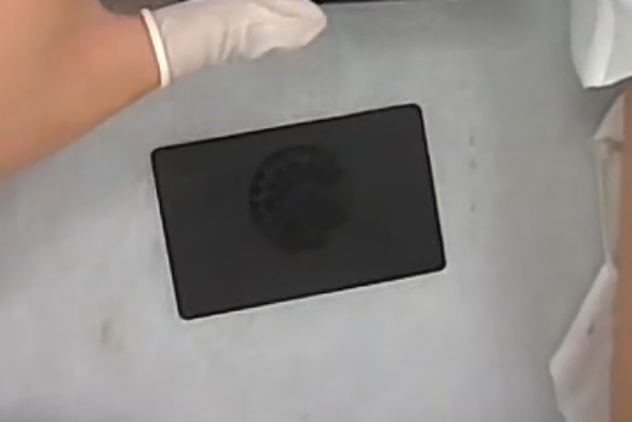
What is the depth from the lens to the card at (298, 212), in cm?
31.0
